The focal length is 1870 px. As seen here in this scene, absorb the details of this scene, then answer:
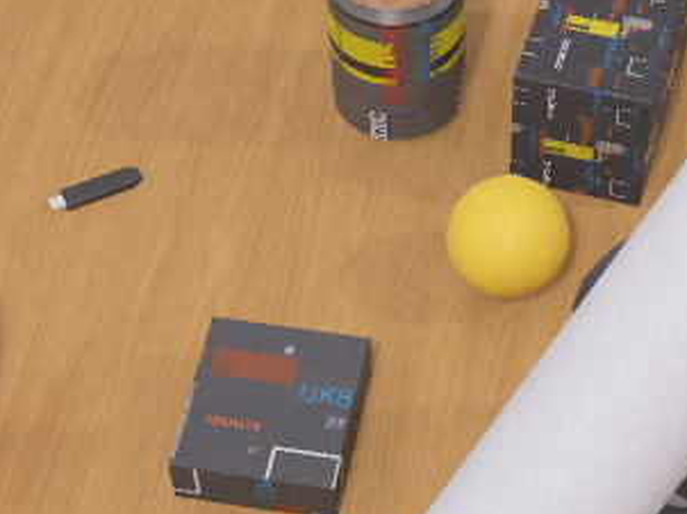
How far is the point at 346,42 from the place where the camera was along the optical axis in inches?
36.57

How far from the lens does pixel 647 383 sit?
57.9 cm

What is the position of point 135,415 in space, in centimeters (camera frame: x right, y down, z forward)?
(-9.7, 7.4, 87.7)

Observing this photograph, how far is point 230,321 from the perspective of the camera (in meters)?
0.872

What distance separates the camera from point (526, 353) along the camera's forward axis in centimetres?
88.9

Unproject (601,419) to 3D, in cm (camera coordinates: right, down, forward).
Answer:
(8.1, 5.1, 58.2)

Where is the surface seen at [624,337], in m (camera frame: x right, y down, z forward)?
(0.088, 0.025, 0.583)

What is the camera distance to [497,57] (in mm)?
1012

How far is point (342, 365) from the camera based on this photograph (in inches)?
33.63

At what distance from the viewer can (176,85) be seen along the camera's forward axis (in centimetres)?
100.9

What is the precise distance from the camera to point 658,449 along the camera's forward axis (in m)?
0.584

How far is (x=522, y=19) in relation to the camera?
102.9 cm
